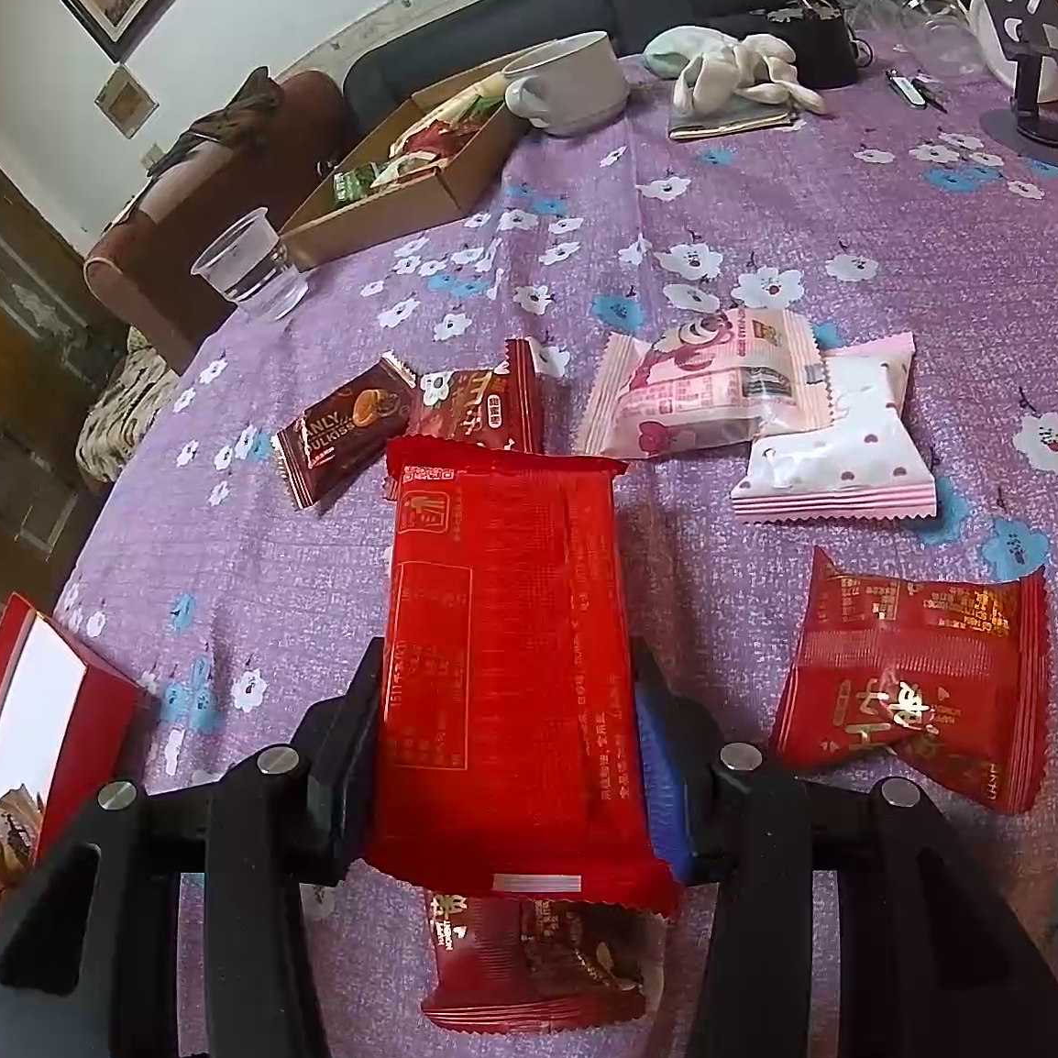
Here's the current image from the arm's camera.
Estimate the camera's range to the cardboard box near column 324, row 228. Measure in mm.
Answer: 376mm
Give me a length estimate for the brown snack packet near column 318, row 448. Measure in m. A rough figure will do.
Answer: 0.07m
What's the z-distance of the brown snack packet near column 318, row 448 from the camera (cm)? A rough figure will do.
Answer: 23cm
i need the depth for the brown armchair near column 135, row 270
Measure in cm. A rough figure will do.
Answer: 99cm
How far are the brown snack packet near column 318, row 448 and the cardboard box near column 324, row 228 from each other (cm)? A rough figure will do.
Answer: 24cm
